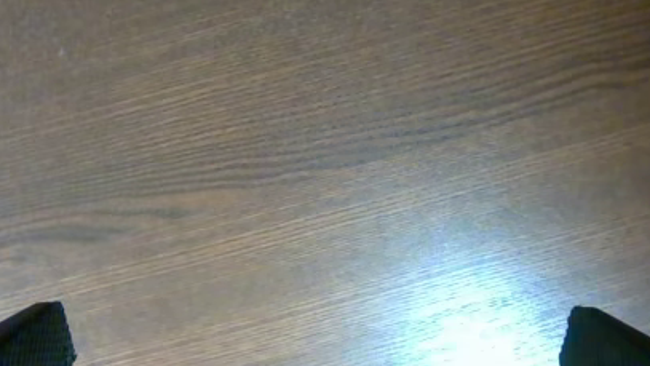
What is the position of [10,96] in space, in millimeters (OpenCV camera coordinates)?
(-176, -48, 280)

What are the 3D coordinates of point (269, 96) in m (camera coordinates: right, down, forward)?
(-0.032, -0.049, 0.290)

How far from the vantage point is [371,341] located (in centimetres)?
31.9

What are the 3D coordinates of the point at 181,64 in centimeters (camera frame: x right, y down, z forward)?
(-8.1, -6.6, 28.4)

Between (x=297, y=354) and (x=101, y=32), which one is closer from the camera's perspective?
(x=101, y=32)

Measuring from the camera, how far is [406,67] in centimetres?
29.2

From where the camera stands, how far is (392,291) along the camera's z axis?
12.37 inches

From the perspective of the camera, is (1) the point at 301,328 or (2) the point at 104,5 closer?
(2) the point at 104,5

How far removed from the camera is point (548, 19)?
0.293 m

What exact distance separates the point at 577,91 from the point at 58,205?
30.7cm

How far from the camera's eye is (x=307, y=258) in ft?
1.008

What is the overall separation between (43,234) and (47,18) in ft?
0.400

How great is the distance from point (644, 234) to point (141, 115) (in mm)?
306

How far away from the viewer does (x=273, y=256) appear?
0.306 meters

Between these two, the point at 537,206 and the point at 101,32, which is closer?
the point at 101,32

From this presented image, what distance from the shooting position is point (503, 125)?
302 mm

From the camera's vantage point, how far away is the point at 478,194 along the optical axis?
1.009 feet

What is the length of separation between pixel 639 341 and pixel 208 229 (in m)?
0.249

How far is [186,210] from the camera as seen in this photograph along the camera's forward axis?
0.978 ft

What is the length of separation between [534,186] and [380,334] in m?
0.127

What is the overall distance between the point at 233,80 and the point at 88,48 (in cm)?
8.2
